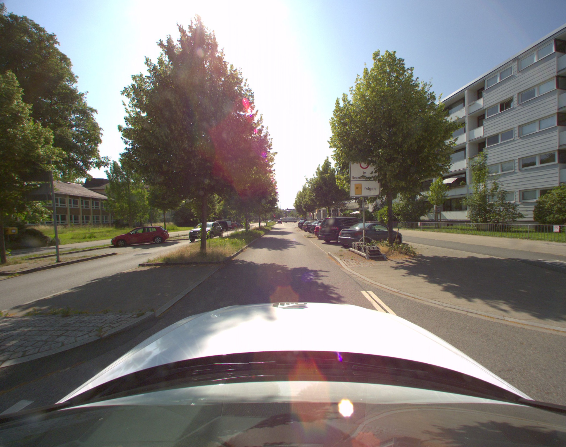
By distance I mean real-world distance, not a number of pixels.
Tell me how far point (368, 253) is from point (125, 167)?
9.49 meters

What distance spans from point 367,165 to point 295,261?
4776 mm

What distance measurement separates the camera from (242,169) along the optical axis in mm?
8767

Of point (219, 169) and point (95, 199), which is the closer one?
point (219, 169)

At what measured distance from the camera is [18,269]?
7.40 m

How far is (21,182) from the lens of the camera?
8492 mm

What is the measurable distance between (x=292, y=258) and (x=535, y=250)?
8.81 meters

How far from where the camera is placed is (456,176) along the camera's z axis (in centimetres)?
2306

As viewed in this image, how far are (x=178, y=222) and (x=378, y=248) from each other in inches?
2629

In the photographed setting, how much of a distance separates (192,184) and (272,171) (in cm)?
367

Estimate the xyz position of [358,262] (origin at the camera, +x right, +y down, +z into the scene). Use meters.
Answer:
(2.45, 1.35, 7.27)

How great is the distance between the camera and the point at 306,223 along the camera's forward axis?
2769cm

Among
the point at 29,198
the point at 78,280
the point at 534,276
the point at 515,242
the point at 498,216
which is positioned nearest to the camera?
the point at 534,276

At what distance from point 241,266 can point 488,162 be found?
2514 cm

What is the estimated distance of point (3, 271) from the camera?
23.8 feet

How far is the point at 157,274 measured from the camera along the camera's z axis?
5893mm

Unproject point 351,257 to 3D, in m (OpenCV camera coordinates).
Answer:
(2.39, 1.27, 7.82)

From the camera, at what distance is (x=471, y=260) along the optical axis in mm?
6590

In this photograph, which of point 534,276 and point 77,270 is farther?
point 77,270

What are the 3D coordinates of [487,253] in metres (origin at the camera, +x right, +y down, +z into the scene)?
(7.13, 1.11, 7.55)

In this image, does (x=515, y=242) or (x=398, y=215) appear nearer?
(x=515, y=242)

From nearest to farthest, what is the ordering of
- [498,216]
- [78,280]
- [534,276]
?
[534,276] → [78,280] → [498,216]

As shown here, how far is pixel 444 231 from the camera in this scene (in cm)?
1681
